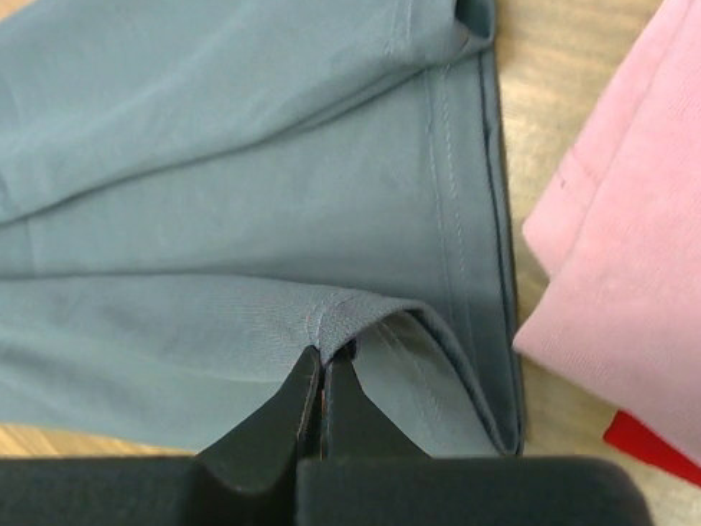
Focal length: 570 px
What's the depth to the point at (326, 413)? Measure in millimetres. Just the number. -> 98
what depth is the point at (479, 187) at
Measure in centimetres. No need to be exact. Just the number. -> 18
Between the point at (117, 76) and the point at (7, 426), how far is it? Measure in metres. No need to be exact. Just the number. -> 0.24
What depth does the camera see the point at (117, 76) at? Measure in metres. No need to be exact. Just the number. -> 0.25
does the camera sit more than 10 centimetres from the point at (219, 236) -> yes
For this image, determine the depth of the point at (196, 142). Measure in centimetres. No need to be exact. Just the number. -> 23
